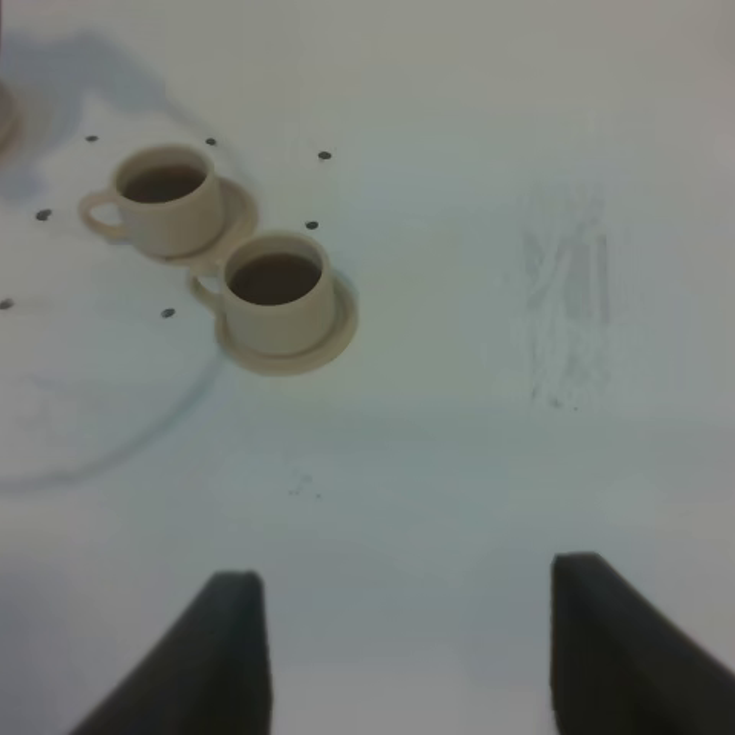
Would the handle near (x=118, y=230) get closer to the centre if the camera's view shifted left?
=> yes
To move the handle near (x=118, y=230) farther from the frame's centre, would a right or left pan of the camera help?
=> right
